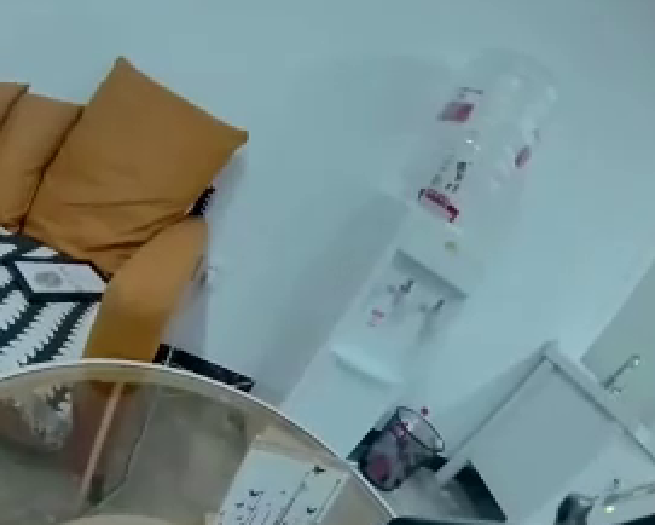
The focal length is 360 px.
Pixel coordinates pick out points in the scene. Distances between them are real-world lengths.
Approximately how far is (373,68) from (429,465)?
58.85 inches

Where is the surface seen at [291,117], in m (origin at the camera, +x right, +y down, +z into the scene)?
(-0.086, -0.386, 0.980)

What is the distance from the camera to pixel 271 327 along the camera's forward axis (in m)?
1.124

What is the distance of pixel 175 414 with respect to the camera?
441 millimetres

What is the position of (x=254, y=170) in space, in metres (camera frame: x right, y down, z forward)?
(-0.188, -0.252, 0.994)

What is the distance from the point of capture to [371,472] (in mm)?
1174

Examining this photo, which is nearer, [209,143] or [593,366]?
[209,143]

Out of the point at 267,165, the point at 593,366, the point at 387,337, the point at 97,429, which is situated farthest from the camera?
the point at 593,366

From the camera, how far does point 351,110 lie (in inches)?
39.73

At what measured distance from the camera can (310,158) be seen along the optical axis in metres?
1.018

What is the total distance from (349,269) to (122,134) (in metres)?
0.714

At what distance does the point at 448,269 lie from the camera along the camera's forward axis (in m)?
0.864

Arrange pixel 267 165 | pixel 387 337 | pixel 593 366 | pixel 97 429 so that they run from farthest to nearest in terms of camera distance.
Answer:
pixel 593 366 > pixel 267 165 > pixel 387 337 > pixel 97 429

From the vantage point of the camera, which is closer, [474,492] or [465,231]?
[465,231]

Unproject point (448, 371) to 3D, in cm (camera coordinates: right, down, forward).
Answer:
(45.5, 38.0, 130.1)

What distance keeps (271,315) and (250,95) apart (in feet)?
2.050

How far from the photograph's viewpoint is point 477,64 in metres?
0.881

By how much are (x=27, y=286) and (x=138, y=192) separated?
33.8 centimetres

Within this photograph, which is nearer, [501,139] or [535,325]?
[501,139]

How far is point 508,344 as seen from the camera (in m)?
1.328

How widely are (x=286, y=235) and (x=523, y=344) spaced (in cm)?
99.0

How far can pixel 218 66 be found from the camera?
90.4cm

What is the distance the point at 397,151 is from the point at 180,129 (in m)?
0.578
